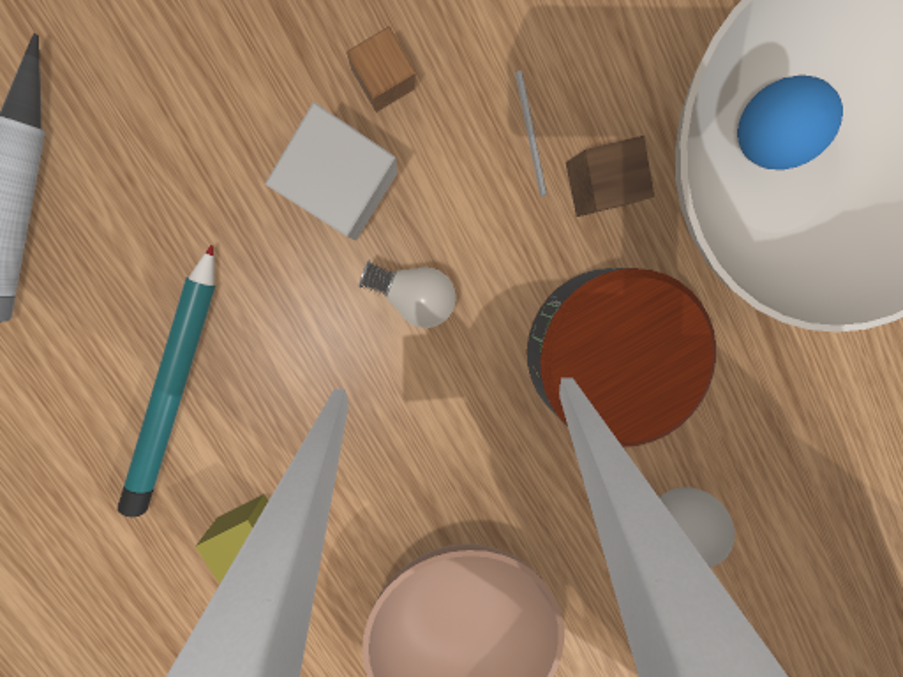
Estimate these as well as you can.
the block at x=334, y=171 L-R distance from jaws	Left 2 inches.
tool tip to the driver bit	6 inches.
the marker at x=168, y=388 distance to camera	9 inches.
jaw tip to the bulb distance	4 inches.
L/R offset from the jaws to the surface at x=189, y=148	Left 5 inches.
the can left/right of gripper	Right.
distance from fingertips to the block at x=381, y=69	6 inches.
